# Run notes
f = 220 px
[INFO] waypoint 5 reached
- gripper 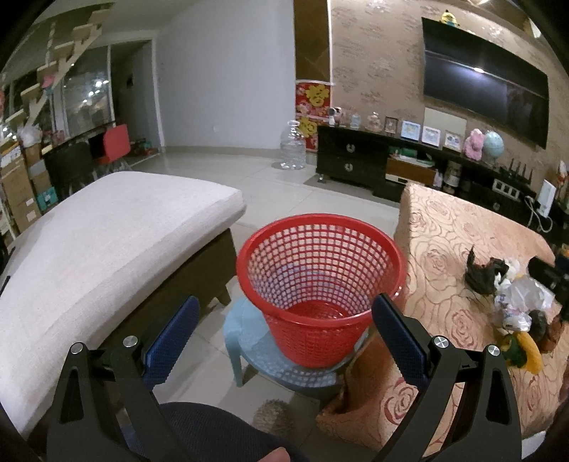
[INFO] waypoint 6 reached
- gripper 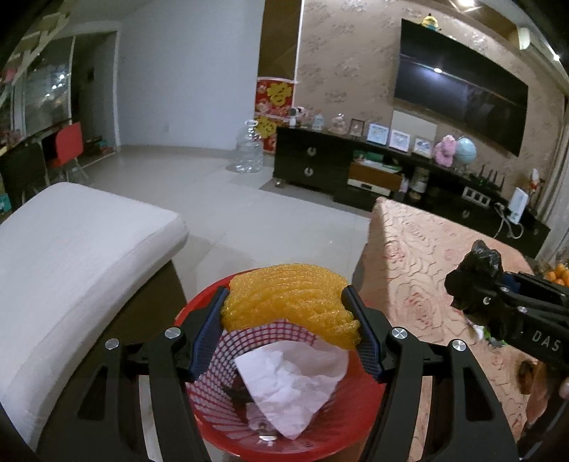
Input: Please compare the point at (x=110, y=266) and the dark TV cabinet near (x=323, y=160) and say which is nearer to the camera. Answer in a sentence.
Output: It's the point at (x=110, y=266).
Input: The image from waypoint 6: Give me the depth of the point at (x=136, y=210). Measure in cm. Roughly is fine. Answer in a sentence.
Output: I'd estimate 39 centimeters.
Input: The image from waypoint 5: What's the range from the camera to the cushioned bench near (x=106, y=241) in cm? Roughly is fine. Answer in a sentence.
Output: I'd say 34 centimeters.
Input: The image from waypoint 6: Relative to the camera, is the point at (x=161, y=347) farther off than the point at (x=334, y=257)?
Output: Nope.
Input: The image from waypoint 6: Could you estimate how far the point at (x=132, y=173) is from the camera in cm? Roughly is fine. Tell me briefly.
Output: Depth: 172 centimeters.
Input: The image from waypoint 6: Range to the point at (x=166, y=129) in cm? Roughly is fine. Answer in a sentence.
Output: The camera is 210 centimeters from the point at (x=166, y=129).
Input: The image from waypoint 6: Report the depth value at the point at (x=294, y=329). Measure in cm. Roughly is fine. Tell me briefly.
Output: Close to 28 centimeters.
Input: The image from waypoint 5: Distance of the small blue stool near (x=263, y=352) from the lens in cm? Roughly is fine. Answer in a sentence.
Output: The small blue stool near (x=263, y=352) sits about 34 centimeters away.
